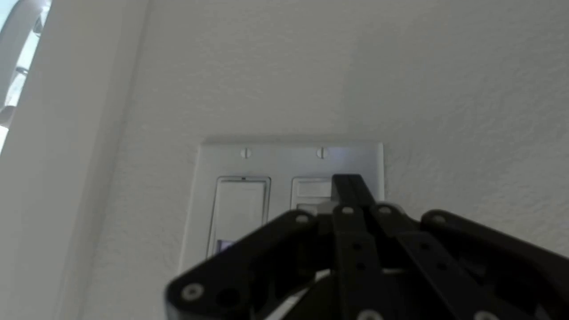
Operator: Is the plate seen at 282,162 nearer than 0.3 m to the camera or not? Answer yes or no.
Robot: Yes.
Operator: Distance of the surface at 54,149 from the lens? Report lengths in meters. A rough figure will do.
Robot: About 0.22 m.
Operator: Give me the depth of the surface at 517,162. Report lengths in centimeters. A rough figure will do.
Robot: About 18 cm.
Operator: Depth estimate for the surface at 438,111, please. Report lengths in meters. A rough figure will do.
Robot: About 0.19 m.
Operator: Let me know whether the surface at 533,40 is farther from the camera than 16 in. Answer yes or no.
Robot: No.
